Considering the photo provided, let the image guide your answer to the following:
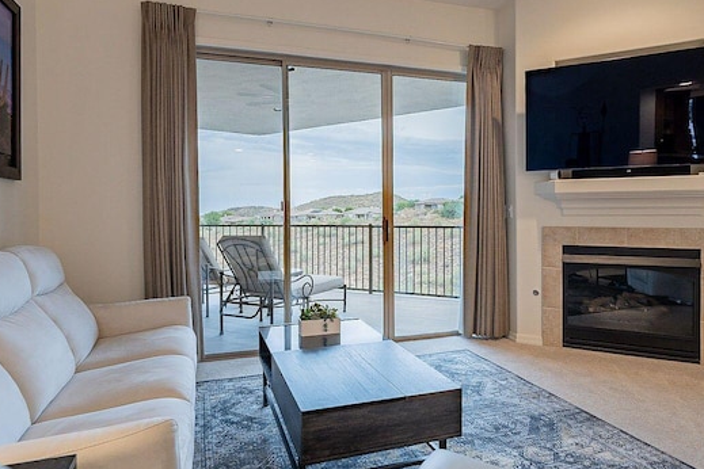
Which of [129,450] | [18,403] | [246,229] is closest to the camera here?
[129,450]

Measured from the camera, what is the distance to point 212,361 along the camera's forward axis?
138 inches

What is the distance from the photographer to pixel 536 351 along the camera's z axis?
12.0ft

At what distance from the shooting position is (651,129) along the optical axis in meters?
3.26

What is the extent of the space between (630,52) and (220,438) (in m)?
3.88

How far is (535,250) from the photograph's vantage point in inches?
152

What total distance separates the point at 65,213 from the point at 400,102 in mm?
2757

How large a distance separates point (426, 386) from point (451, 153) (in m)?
2.77

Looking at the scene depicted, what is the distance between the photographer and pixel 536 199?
151 inches

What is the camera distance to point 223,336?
3664 mm

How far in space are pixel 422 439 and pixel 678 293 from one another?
2.78 meters

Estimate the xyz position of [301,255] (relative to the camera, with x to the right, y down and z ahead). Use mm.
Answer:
(-424, 173, 3853)

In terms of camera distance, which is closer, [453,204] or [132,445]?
[132,445]

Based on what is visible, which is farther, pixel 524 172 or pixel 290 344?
pixel 524 172

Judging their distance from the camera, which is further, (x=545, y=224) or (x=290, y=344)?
(x=545, y=224)

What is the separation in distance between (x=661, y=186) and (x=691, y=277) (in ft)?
2.44

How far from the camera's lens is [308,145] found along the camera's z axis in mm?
3753

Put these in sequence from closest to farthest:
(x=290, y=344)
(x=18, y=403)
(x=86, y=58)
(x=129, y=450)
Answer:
(x=129, y=450) < (x=18, y=403) < (x=290, y=344) < (x=86, y=58)

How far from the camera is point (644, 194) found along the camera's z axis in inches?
133

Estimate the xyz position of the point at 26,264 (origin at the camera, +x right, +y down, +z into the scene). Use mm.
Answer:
(-1538, 142, 2150)

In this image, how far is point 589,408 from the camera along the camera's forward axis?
2603 millimetres

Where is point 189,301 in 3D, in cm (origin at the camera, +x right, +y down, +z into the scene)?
(-101, 41, 284)

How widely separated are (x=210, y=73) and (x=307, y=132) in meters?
0.86
